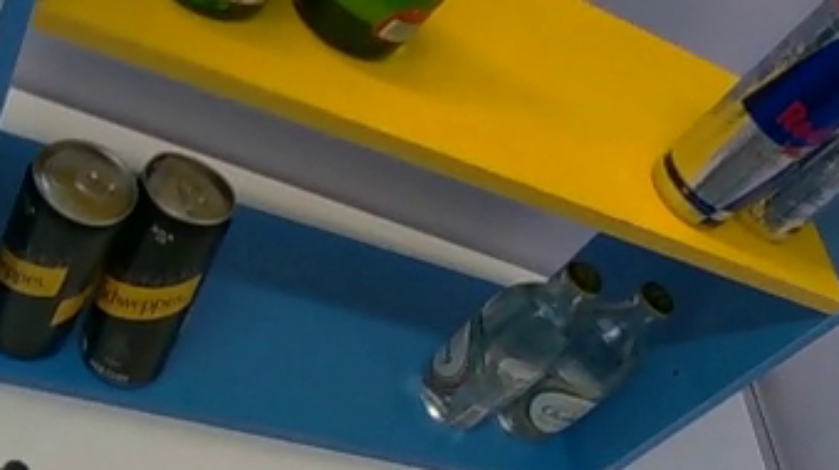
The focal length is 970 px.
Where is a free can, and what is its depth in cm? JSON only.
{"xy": [80, 191], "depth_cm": 49.3}
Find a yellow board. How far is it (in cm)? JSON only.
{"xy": [535, 97], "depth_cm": 52.7}
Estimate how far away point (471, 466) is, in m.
0.733
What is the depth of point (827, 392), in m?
0.995
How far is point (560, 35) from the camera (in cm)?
57.9
